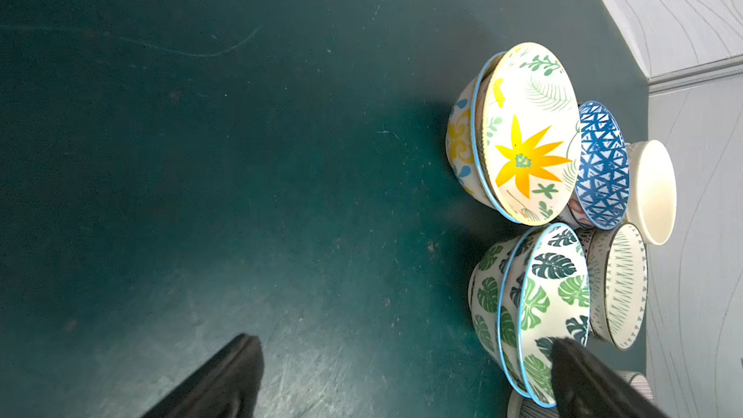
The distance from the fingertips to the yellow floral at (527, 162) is 20.6 centimeters.
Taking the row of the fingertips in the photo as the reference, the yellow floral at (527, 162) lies above it.
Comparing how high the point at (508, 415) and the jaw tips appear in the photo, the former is lower.
